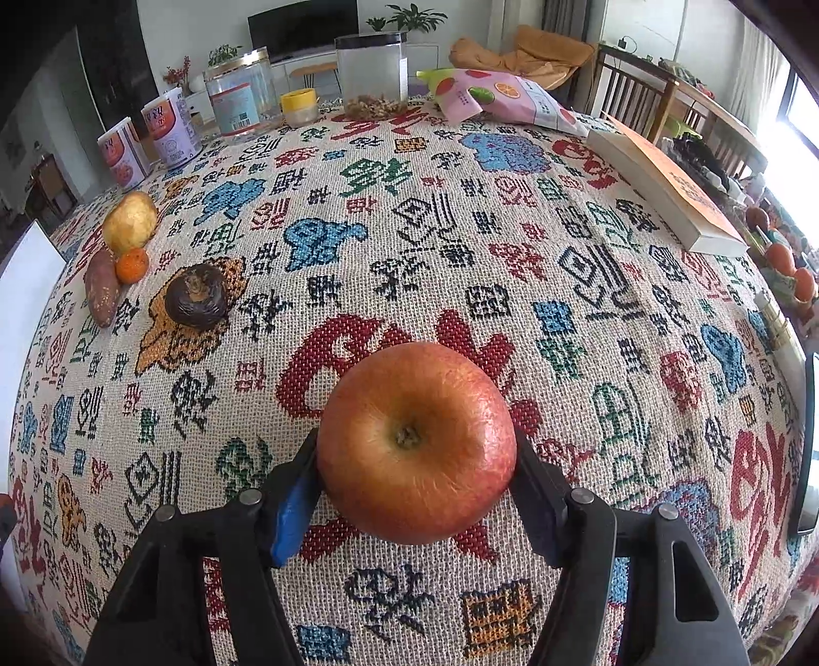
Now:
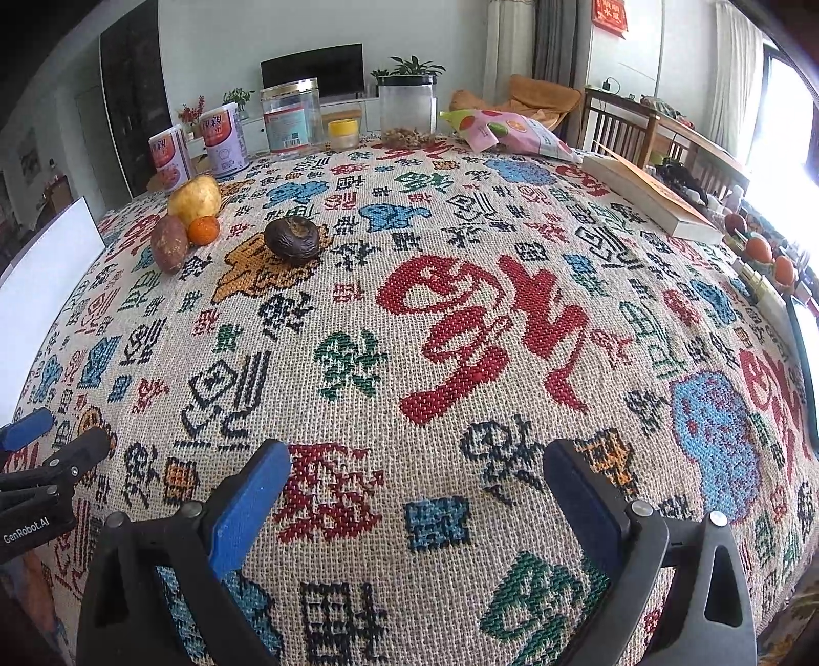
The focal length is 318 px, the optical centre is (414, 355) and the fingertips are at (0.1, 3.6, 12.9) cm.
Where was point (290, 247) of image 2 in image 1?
[189, 316]
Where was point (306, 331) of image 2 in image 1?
[209, 431]
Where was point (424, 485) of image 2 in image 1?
[311, 614]
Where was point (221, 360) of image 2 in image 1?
[145, 453]
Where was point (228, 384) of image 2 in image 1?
[153, 483]
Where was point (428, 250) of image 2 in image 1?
[348, 305]
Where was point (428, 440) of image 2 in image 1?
[315, 577]
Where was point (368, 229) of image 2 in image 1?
[287, 266]
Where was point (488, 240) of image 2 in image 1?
[429, 284]
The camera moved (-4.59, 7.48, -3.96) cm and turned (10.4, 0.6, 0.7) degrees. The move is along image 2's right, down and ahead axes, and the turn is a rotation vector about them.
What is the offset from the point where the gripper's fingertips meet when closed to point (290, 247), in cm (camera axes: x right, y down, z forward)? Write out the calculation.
In image 1: (189, 316)
Lens distortion: large, but it has little effect on this depth
Corrected for the turn = (189, 316) rotated by (-10.4, -0.6, -0.7) degrees = (185, 377)
Disparity in y = 377 - 247 = 130 px
Pixels from centre = 377 - 355 = 22 px
Depth = (focal length * move down - pixels from centre * move ahead) / disparity = (318 * 7.48 - 22 * (-3.96)) / 130 = (2378.64 - (-87.12)) / 130 = 2465.76 / 130 = 19.0 cm
Right of the camera ~ -8.2 cm
Down from the camera ~ -7.2 cm
Offset = (right, down, depth) - fingertips = (-8.2, -7.2, 19.0) - (0.1, 3.6, 12.9) = (-8.3, -10.8, 6.1) cm
Between the fingers? no
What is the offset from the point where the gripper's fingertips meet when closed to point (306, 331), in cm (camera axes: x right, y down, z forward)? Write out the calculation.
In image 1: (209, 431)
Lens distortion: too large to triangulate
Depth by eye ~ 16.1 cm
Right of the camera ~ -5.7 cm
Down from the camera ~ -1.3 cm
Offset = (right, down, depth) - fingertips = (-5.7, -1.3, 16.1) - (0.1, 3.6, 12.9) = (-5.8, -4.9, 3.2) cm
Between the fingers? no
